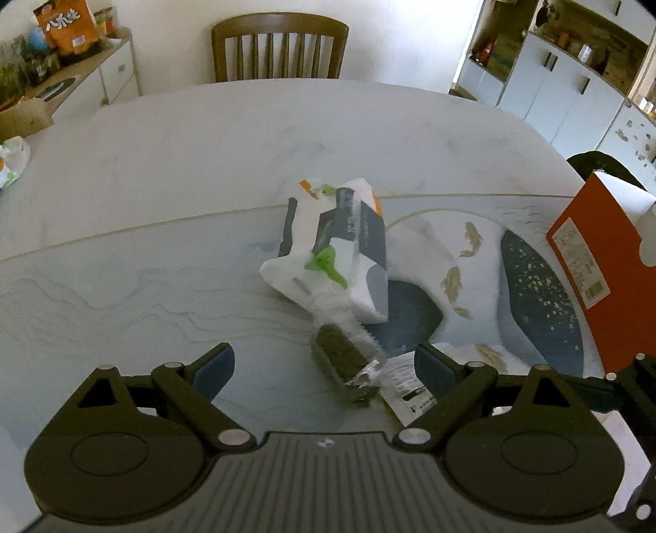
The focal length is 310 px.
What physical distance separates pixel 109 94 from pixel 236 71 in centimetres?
46.3

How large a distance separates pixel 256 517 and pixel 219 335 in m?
0.17

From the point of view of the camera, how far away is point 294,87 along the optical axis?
41.4 cm

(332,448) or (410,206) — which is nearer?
(332,448)

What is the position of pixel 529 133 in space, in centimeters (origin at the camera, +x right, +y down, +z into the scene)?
(42.4, -29.1, 48.4)

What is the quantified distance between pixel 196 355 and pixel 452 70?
55.97 inches

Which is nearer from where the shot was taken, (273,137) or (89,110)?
(273,137)

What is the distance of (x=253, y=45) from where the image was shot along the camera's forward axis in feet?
2.67

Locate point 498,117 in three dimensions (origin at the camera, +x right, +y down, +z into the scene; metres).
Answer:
(0.349, -0.311, 0.485)

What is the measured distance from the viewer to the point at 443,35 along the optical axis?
887mm

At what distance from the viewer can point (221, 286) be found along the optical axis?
0.22 meters

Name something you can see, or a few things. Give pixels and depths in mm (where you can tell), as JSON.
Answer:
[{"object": "table", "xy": [204, 164], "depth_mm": 292}, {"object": "wooden chair", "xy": [279, 24], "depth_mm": 756}, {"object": "white tissue pack", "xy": [336, 253], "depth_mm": 177}, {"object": "orange box", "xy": [595, 262]}]

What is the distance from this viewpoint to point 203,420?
0.07 m

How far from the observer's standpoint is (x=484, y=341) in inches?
8.57

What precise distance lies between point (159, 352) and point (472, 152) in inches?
17.27

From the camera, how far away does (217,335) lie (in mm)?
197

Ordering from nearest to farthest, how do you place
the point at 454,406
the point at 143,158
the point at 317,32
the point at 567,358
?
1. the point at 454,406
2. the point at 567,358
3. the point at 143,158
4. the point at 317,32

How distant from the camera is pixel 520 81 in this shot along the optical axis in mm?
1725
